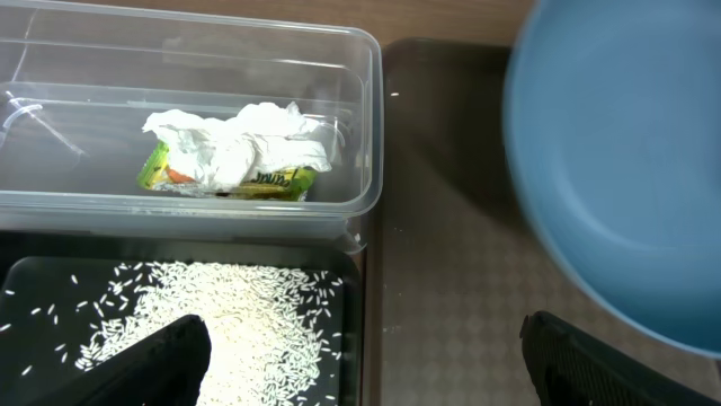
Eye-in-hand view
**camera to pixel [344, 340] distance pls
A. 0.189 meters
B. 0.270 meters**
B

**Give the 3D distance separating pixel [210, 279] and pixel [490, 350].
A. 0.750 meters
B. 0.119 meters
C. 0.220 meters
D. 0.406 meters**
C

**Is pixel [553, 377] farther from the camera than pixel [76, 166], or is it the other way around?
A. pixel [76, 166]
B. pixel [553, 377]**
A

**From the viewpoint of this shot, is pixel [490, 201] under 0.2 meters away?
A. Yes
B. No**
B

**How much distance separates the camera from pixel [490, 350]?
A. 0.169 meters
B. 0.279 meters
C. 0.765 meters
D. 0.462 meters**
B

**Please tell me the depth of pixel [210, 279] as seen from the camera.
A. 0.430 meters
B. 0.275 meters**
B

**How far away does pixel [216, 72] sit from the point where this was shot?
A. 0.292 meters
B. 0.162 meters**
A

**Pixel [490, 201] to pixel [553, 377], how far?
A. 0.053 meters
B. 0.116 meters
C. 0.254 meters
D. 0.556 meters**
C

